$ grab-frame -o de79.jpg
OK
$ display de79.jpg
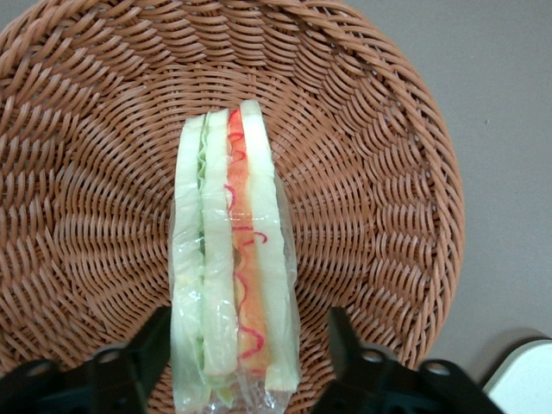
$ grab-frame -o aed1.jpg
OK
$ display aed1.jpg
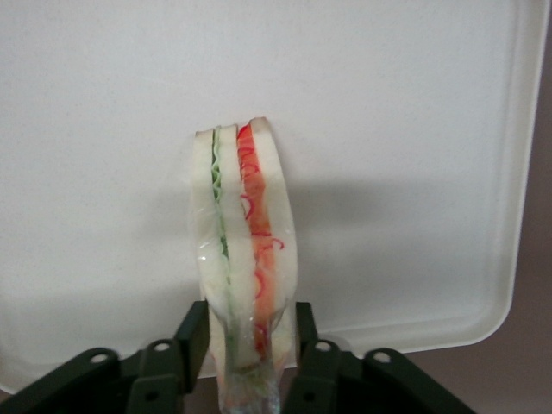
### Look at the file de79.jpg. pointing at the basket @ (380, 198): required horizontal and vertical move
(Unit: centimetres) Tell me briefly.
Roughly 8.0 cm to the right and 5.0 cm up.

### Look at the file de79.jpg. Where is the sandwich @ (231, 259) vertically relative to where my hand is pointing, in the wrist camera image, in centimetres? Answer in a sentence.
Go 3.6 cm up.

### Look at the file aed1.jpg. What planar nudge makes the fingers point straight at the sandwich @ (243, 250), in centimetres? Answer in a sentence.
Shift 0.3 cm to the left and 3.7 cm up.

